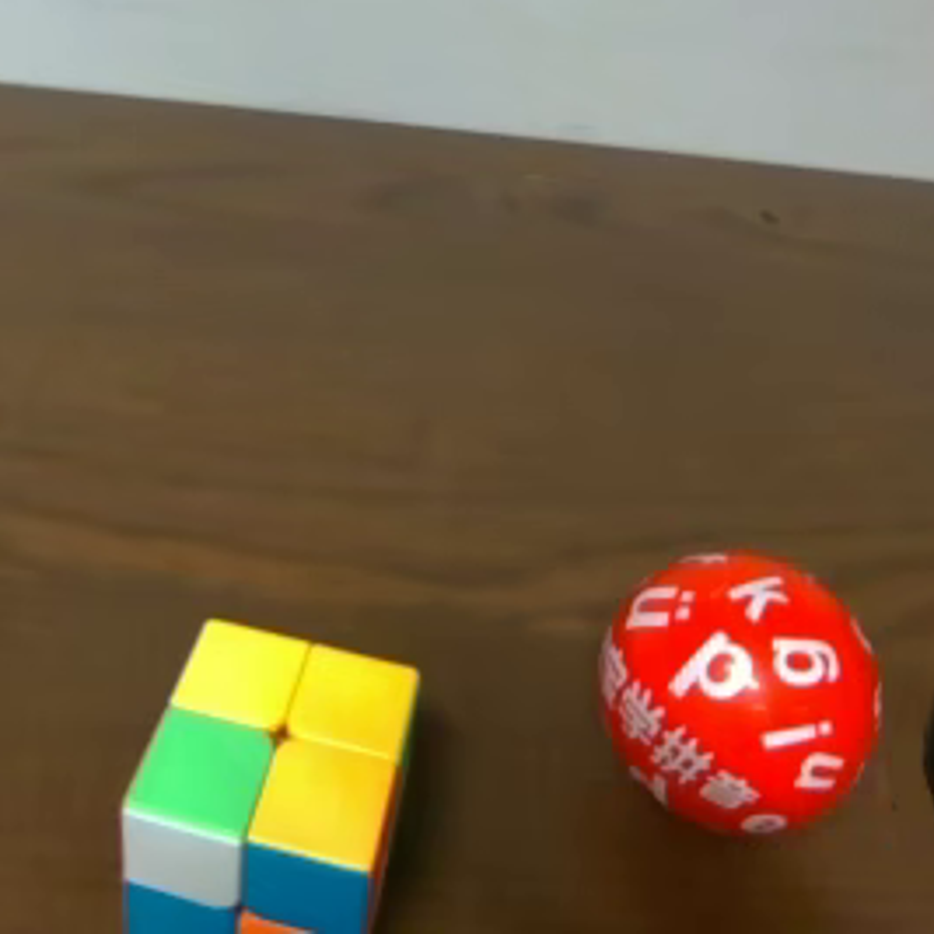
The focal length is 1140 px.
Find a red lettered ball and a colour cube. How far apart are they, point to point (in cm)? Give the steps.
Red lettered ball: at (732, 655), depth: about 24.4 cm
Colour cube: at (267, 788), depth: about 21.6 cm
Offset in the image plane: about 9.9 cm
Depth offset = 24.4 - 21.6 = 2.8 cm
Distance = sqrt(offset in the image plane^2 + depth offset^2) = sqrt(9.9^2 + 2.8^2) = 10.3 cm
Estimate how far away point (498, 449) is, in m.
0.390
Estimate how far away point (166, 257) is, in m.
0.476
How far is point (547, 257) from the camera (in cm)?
50.6
